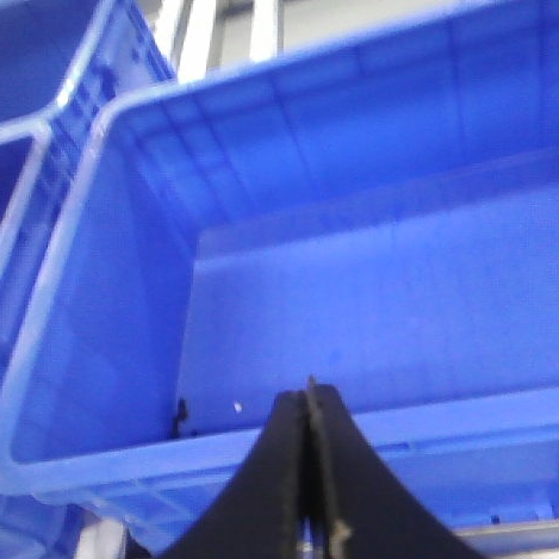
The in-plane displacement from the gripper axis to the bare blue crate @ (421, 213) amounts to 11 cm to the right and 7 cm down.
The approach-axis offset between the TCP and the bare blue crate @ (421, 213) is 42 cm.
